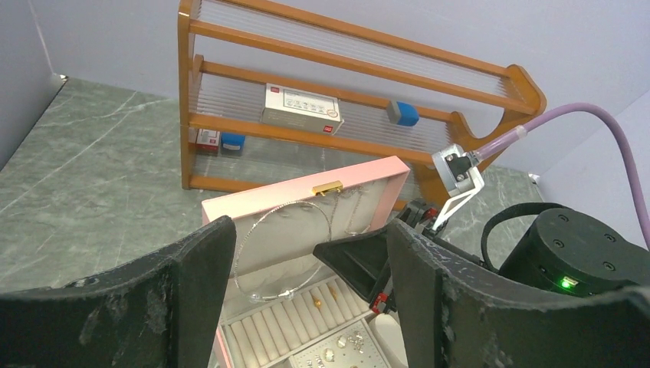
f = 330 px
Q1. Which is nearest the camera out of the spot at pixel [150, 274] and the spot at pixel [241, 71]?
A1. the spot at pixel [150, 274]

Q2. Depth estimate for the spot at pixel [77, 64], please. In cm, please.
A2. around 61.0 cm

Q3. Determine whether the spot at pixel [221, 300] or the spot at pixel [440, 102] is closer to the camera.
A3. the spot at pixel [221, 300]

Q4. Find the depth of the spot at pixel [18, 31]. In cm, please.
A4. around 50.7 cm

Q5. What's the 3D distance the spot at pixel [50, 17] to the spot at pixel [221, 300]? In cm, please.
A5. around 66.8 cm

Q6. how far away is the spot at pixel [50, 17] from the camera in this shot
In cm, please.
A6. around 54.2 cm

